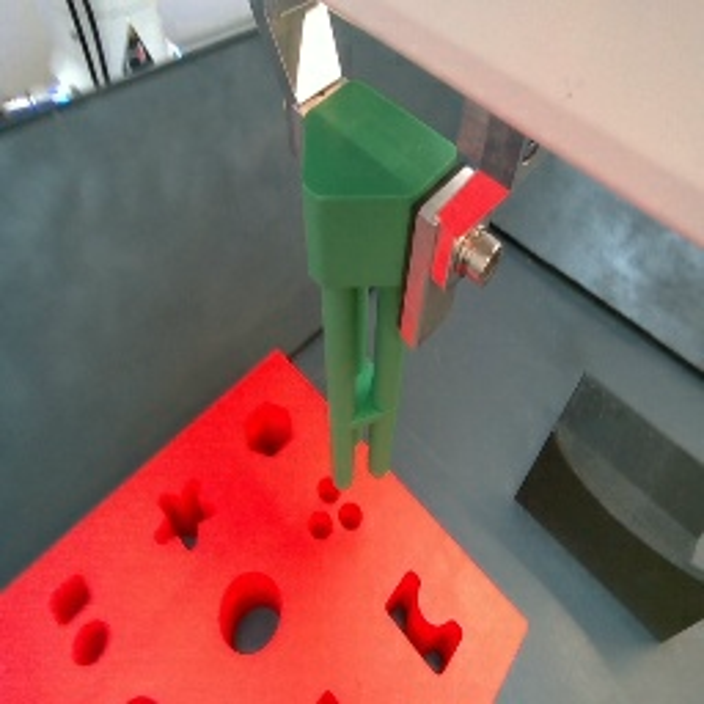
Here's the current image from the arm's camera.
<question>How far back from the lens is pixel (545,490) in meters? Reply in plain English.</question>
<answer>I'd estimate 0.322 m.</answer>
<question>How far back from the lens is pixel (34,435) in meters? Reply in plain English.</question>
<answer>I'd estimate 0.293 m.</answer>
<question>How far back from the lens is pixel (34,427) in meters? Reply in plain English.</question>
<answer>I'd estimate 0.293 m.</answer>
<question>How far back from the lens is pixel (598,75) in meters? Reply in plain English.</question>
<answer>I'd estimate 0.062 m.</answer>
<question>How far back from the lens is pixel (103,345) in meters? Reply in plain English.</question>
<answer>I'd estimate 0.317 m.</answer>
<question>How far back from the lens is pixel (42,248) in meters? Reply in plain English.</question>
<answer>I'd estimate 0.296 m.</answer>
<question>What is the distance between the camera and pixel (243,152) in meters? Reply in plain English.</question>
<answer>Roughly 0.380 m from the viewpoint.</answer>
